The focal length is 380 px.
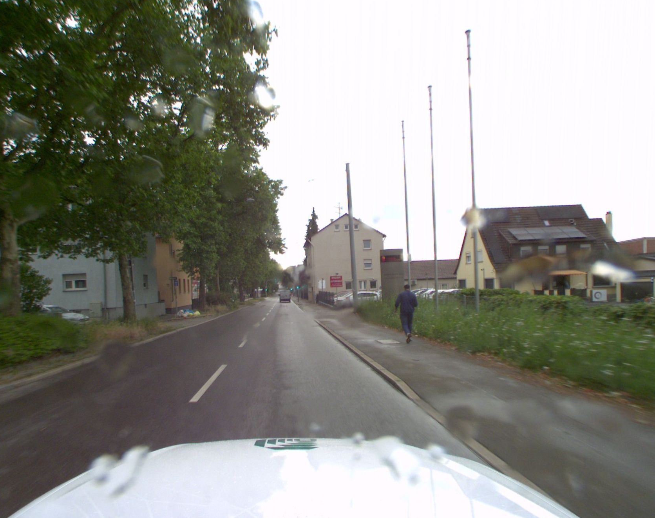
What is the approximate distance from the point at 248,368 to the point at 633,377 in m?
6.26

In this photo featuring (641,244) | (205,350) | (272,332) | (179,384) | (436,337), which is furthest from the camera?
(641,244)

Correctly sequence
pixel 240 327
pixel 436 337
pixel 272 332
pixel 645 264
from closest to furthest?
pixel 436 337
pixel 272 332
pixel 240 327
pixel 645 264

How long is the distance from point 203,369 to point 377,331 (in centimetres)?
807

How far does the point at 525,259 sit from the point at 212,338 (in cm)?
3724

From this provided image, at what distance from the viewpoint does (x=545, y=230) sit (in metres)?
43.5

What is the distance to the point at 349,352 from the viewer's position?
10.1 metres

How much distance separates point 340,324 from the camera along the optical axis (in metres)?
17.8

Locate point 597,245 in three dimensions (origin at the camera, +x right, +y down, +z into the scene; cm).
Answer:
(2696, -112, 4283)

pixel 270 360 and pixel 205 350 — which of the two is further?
pixel 205 350

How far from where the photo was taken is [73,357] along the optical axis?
825cm

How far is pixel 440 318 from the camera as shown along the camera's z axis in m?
12.1

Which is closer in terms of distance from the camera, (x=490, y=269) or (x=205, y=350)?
(x=205, y=350)

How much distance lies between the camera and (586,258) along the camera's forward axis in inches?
1659

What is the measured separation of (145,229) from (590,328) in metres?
16.3

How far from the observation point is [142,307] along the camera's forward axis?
29.2 meters

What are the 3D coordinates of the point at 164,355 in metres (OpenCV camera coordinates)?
(-4.36, 2.51, 9.41)

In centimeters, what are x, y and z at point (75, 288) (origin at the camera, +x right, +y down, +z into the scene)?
(-1759, 197, 2426)

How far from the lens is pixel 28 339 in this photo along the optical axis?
7019 millimetres

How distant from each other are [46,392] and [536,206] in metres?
49.5

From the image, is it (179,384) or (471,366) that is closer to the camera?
(179,384)

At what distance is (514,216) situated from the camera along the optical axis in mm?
45091

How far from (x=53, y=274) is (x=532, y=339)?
28.0m
